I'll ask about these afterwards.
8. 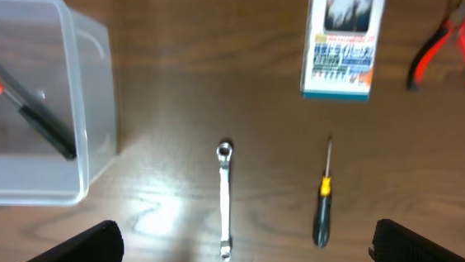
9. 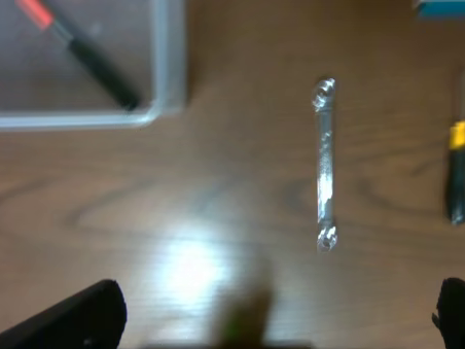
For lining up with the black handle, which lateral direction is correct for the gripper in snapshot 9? left
